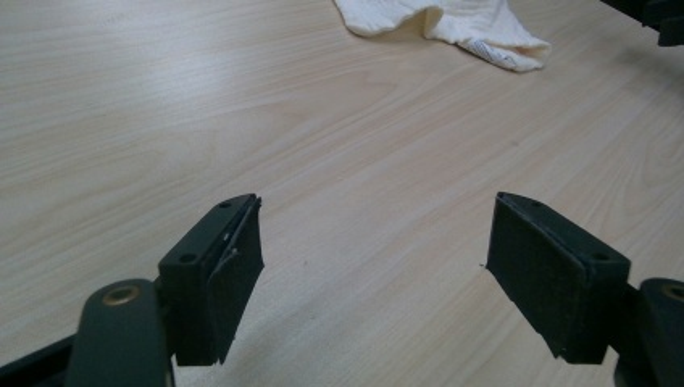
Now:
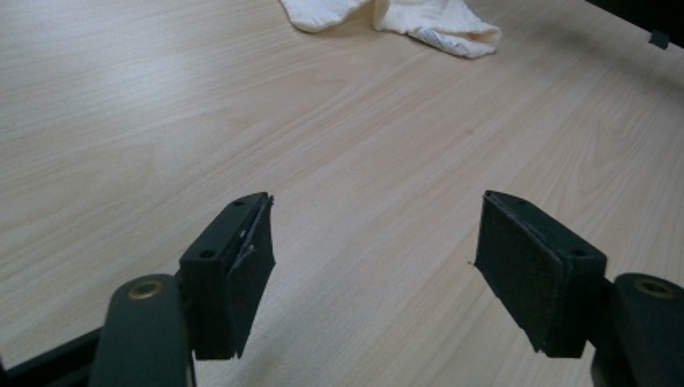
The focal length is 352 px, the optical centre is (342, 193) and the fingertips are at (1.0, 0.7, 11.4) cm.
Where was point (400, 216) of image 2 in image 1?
[444, 219]
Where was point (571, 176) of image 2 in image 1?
[617, 195]
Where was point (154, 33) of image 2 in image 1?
[219, 28]
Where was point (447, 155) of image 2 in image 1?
[491, 164]
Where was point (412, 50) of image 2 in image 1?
[460, 60]
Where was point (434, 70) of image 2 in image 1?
[482, 80]
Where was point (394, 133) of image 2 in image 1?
[440, 138]
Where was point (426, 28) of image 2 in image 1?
[476, 39]
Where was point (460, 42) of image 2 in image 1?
[509, 55]
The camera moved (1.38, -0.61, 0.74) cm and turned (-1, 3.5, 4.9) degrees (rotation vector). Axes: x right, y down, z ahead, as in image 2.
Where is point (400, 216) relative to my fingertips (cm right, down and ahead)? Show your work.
Same point in image 1: (444, 219)
Lens distortion: small
With the camera's turn undone = (444, 219) rotated by (1, -3.5, -4.9) degrees = (423, 205)
Parallax in x = 423 - 400 = 23 px
Pixels from centre = 423 - 342 = 81 px
Depth = (focal length * move right - pixels from centre * move ahead) / parallax = (352 * 1.38 - 81 * 0.74) / 23 = (485.76 - 59.94) / 23 = 425.82 / 23 = 18.5 cm
Right of the camera = (x - centre x) * depth / focal length = (400 - 342) * 18.5 / 352 = 3.0 cm
Down from the camera = (y - centre y) * depth / focal length = (216 - 193) * 18.5 / 352 = 1.2 cm
Offset = (right, down, depth) - fingertips = (3.0, 1.2, 18.5) - (1.0, 0.7, 11.4) = (2.0, 0.5, 7.1) cm
Between the fingers? no
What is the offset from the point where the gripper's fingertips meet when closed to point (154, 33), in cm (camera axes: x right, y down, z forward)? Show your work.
Same point in image 1: (219, 28)
Lens distortion: small
With the camera's turn undone = (219, 28) rotated by (1, -3.5, -4.9) degrees = (179, 29)
Parallax in x = 179 - 154 = 25 px
Pixels from centre = 179 - 342 = -163 px
Depth = (focal length * move right - pixels from centre * move ahead) / parallax = (352 * 1.38 - (-163) * 0.74) / 25 = (485.76 - (-120.62)) / 25 = 606.38 / 25 = 24.3 cm
Right of the camera: about -13.2 cm
Down from the camera: about -11.3 cm
Offset = (right, down, depth) - fingertips = (-13.2, -11.3, 24.3) - (1.0, 0.7, 11.4) = (-14.2, -12.0, 12.9) cm
Between the fingers? no
